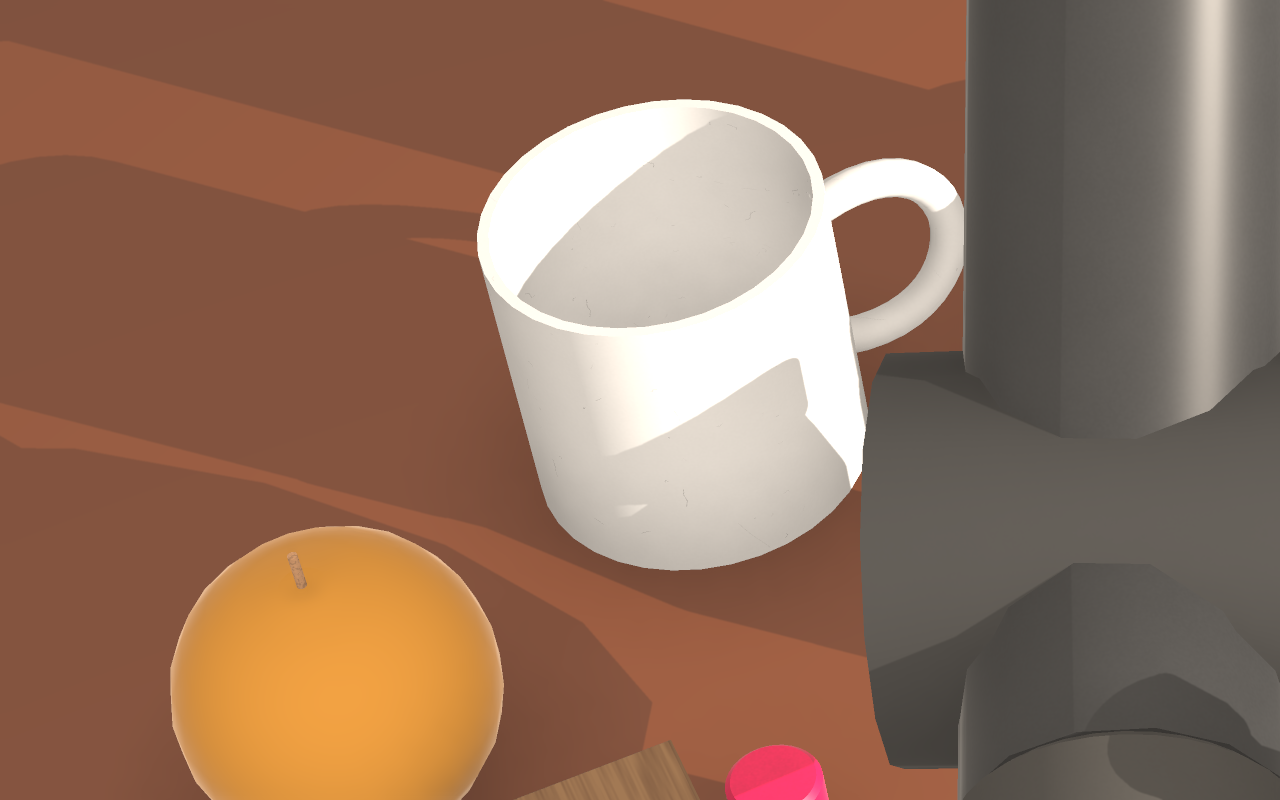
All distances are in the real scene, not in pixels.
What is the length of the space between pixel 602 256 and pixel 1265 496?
0.311 metres

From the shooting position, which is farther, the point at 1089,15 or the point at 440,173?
the point at 440,173

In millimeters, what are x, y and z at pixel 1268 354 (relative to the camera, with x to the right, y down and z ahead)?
(129, -9, 869)

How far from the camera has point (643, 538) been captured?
1.083 meters

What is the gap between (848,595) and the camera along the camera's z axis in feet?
3.514

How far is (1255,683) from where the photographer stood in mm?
843

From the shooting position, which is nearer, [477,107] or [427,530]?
[427,530]

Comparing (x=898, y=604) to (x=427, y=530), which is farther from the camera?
(x=427, y=530)

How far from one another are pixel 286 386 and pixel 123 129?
135 millimetres

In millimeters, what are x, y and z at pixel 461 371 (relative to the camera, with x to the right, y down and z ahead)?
(-49, -8, 1158)

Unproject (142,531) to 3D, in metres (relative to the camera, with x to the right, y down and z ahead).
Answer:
(-0.134, 0.035, 1.134)

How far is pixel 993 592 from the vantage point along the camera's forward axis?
857 mm

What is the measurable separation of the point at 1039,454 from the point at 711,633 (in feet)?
0.737

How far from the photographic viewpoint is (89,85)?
128.0 centimetres

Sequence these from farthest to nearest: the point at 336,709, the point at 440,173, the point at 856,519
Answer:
the point at 440,173
the point at 856,519
the point at 336,709

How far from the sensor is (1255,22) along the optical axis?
85.7 cm

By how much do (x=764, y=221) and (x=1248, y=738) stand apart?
31.2 cm

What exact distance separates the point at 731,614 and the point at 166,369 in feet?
0.652

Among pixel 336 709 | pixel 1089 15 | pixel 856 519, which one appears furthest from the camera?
pixel 856 519

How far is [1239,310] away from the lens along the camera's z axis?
86.2 centimetres

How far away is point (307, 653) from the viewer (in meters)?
0.990

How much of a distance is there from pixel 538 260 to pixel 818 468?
0.305ft

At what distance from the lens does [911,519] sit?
86.1 cm
